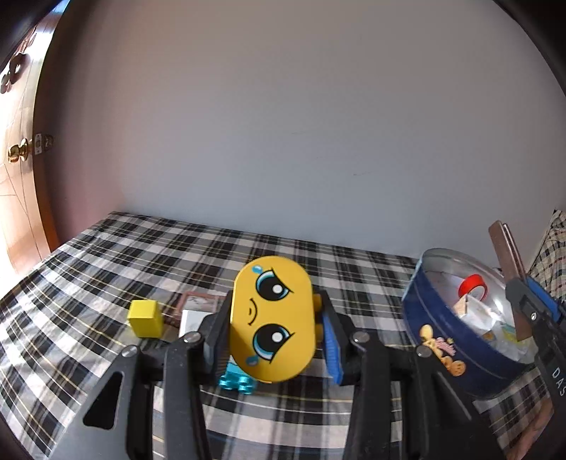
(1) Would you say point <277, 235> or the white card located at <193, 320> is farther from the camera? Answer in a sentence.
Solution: My answer is point <277, 235>.
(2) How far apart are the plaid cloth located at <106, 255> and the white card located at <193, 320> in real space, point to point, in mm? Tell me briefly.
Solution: 234 millimeters
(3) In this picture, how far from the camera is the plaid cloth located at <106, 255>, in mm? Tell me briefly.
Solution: About 271 millimeters from the camera.
